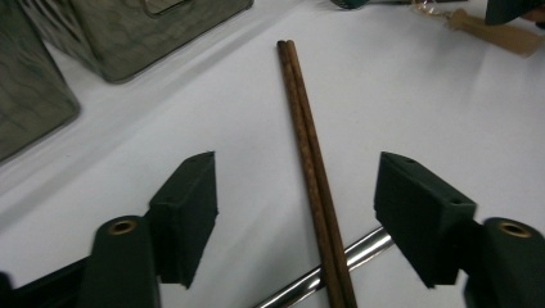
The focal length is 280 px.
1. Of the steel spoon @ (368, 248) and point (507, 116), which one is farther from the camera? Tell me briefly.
Of point (507, 116) and the steel spoon @ (368, 248), the one farther from the camera is point (507, 116).
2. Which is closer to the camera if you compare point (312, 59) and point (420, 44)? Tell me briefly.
The nearer to the camera, of point (312, 59) and point (420, 44), is point (312, 59).
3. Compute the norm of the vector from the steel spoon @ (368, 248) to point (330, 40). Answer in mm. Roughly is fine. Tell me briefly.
A string stretched from the steel spoon @ (368, 248) to point (330, 40) would measure 174 millimeters.
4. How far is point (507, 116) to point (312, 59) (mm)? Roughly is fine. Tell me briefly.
Point (507, 116) and point (312, 59) are 152 millimeters apart.
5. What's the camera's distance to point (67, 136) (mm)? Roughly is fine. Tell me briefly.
Seen from the camera, point (67, 136) lies at a depth of 152 millimeters.
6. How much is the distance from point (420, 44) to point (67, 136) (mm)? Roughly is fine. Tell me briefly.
The direct distance between point (420, 44) and point (67, 136) works out to 281 millimeters.
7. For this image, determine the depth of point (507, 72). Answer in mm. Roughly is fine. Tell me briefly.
The camera sees point (507, 72) at a depth of 241 millimeters.
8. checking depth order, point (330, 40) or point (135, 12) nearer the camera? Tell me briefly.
Out of point (330, 40) and point (135, 12), closest to the camera is point (135, 12).
